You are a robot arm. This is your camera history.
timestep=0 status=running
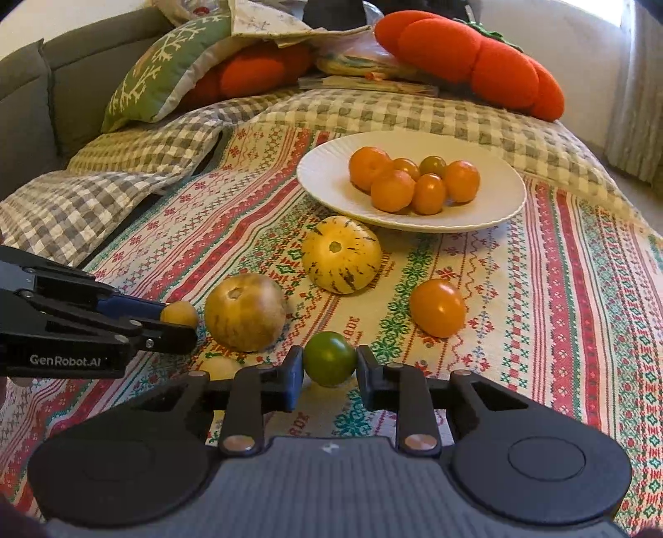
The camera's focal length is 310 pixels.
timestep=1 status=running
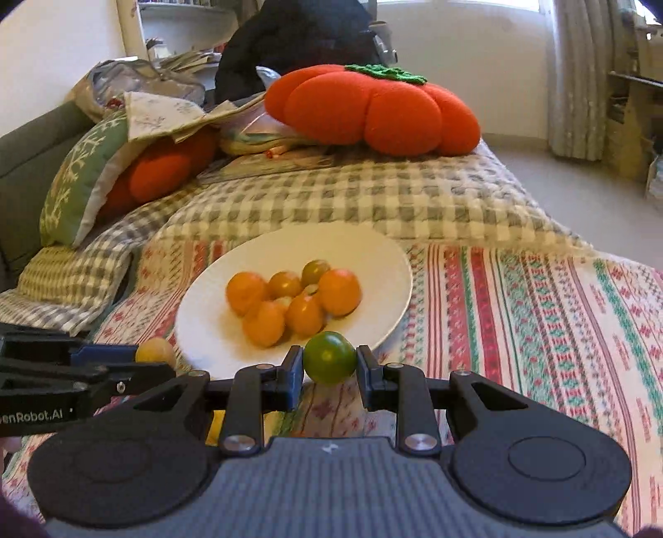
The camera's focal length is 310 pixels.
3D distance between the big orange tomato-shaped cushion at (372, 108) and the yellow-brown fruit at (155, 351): 37.7 cm
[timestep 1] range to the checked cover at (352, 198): 34.6 cm
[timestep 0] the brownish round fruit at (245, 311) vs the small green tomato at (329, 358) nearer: The small green tomato
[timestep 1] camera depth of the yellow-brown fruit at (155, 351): 15.7 cm
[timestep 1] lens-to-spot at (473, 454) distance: 4.6 cm
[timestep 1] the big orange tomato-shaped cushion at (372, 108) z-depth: 36.3 cm
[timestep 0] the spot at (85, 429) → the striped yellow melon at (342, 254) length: 16.6 cm
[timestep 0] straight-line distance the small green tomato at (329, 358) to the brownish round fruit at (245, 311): 5.6 cm
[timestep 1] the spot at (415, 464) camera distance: 4.7 cm
